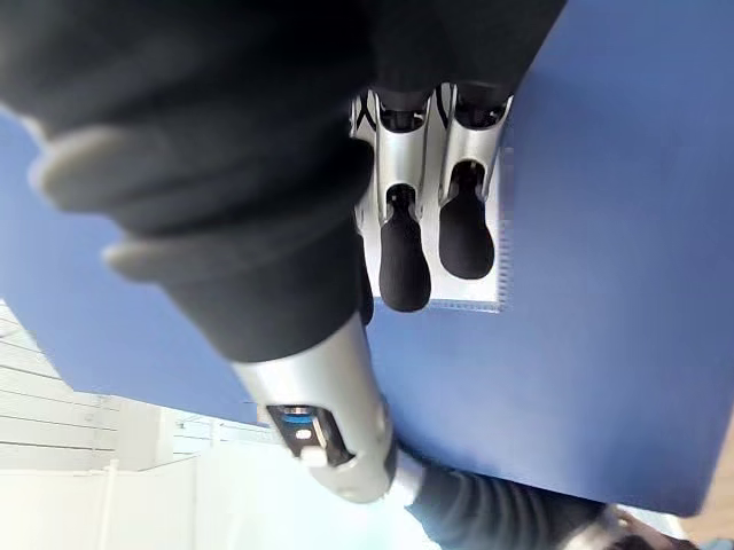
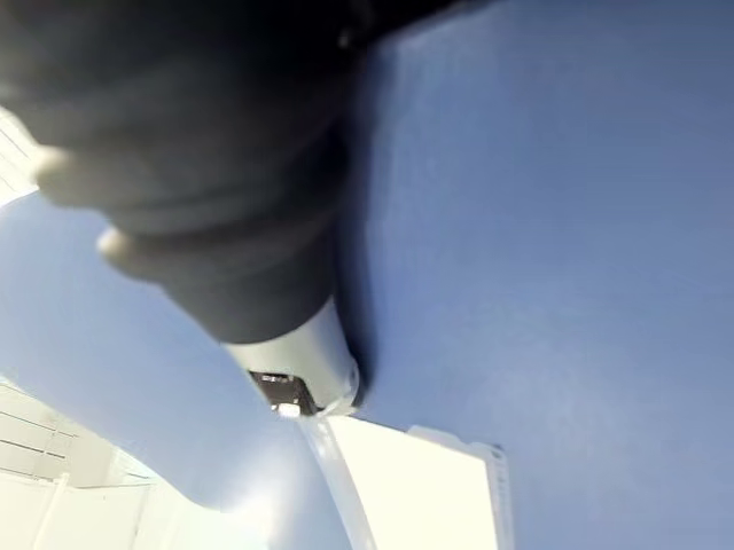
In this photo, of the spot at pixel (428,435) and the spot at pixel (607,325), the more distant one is the spot at pixel (428,435).
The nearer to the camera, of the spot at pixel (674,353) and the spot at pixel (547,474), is the spot at pixel (674,353).
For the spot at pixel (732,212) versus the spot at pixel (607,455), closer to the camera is the spot at pixel (732,212).
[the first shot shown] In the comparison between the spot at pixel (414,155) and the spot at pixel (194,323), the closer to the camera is the spot at pixel (194,323).
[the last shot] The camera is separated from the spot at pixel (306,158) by 5.9 cm.
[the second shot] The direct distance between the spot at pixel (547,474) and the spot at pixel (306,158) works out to 12.2 cm.
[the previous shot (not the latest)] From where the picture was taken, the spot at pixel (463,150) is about 12.1 cm away.
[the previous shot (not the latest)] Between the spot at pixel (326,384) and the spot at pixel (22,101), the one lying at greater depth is the spot at pixel (326,384).
